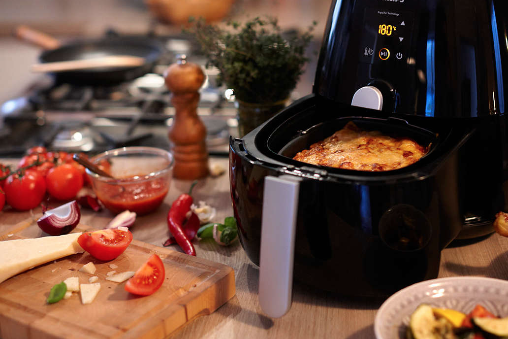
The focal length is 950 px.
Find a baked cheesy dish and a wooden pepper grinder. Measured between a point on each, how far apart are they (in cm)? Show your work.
Baked cheesy dish: at (363, 151), depth ~ 108.1 cm
Wooden pepper grinder: at (187, 120), depth ~ 133.5 cm
Difference in the image plane ~ 23.0 cm
Depth difference = 133.5 - 108.1 = 25.4 cm
Straight-line distance = sqrt(difference in the image plane**2 + depth difference**2) = sqrt(23.0**2 + 25.4**2) = 34.3 cm
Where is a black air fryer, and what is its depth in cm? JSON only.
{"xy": [411, 90], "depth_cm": 108.1}
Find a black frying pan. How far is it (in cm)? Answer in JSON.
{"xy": [95, 51], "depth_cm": 193.0}
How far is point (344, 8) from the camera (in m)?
1.129
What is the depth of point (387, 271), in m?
1.008
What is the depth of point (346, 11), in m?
1.126
